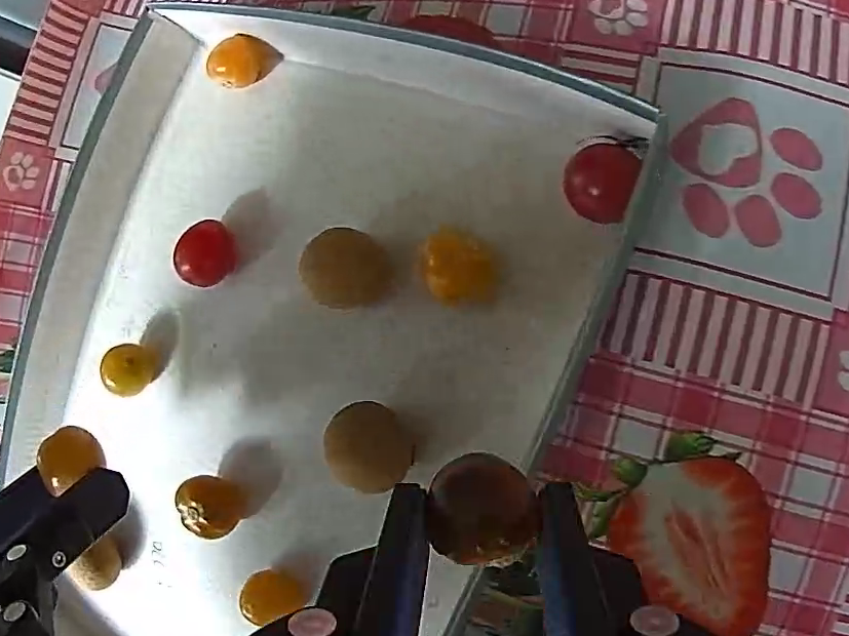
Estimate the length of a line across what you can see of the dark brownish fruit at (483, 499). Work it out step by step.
Actual span: about 2.3 cm
Edges: (483, 452), (483, 565)
Span in the image = 565 - 452 = 113 px
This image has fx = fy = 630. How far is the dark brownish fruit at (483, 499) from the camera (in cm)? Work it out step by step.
Depth = focal length * actual span / span in the image = 630 * 2.3 / 113 = 12.8 cm
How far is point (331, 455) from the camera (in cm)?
17.6
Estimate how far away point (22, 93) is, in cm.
20.8
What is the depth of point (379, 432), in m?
0.18
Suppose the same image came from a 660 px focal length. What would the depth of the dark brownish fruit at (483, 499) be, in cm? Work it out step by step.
Depth = focal length * actual span / span in the image = 660 * 2.3 / 113 = 13.4 cm
